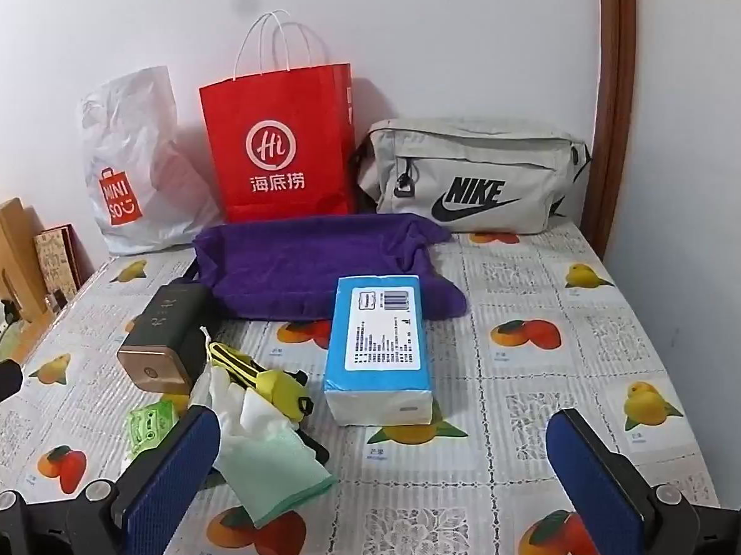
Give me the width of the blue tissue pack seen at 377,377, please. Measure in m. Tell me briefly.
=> The blue tissue pack seen at 377,377 measures 0.087 metres across.
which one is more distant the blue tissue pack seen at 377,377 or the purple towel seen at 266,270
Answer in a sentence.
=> Of the blue tissue pack seen at 377,377 and the purple towel seen at 266,270, the one sitting further away is the purple towel.
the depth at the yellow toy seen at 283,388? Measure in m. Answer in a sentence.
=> The distance from the camera to the yellow toy seen at 283,388 is 0.298 metres.
